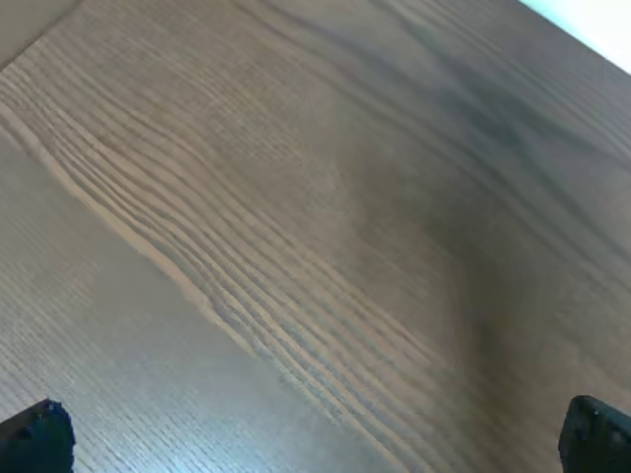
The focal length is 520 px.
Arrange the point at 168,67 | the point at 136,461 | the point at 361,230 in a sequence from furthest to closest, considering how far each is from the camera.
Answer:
1. the point at 168,67
2. the point at 361,230
3. the point at 136,461

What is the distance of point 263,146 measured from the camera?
392mm

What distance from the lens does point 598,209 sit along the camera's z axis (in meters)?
0.38

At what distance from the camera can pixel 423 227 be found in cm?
37.6

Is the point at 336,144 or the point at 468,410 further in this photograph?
the point at 336,144

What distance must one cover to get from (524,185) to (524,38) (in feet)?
0.43

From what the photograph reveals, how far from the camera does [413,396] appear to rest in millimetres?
343

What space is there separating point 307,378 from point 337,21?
0.29 meters

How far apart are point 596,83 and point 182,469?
42.2 centimetres

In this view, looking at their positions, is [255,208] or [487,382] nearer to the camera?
[487,382]

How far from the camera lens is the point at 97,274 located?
361 millimetres

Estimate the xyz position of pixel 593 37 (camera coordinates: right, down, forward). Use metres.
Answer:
(0.223, -0.160, 0.416)

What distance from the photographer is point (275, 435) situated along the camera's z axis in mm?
333

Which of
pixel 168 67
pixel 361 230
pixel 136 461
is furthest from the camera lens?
pixel 168 67

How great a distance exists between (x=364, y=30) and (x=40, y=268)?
0.31 m

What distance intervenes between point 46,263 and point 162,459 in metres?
0.16

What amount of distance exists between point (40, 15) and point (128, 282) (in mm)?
236

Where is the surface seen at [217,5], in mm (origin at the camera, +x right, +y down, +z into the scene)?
(-82, -193, 429)

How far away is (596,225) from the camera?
0.38 m

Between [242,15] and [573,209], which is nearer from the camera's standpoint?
[573,209]

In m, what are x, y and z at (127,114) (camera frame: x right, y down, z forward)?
(-0.147, -0.095, 0.398)

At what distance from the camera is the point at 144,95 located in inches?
15.86

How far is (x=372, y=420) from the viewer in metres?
0.34
